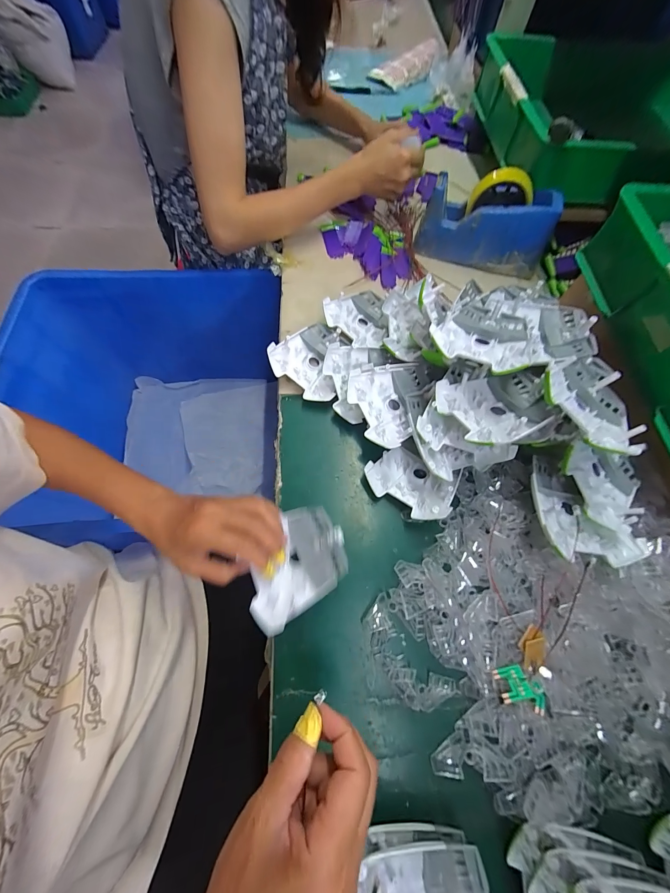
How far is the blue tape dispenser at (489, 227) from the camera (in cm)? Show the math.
Edge pixels: (423, 215), (551, 236)
Actual size ≈ 20.4 cm
Apparent size = √((551 − 423)² + (236 − 215)²) = 130 px
Focal length ≈ 300 px
Distance = focal length × actual size ÷ apparent size = 300 × 20.4 ÷ 130 = 47.1 cm
